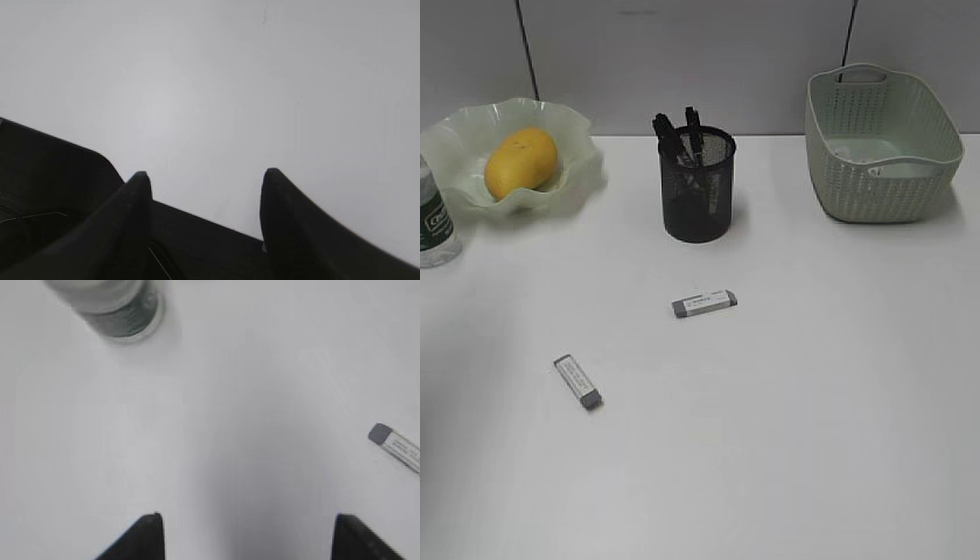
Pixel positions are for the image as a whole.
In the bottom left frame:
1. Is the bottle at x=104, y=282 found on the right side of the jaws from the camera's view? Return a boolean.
False
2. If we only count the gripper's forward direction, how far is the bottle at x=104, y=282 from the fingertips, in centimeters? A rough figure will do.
About 14 cm along the axis.
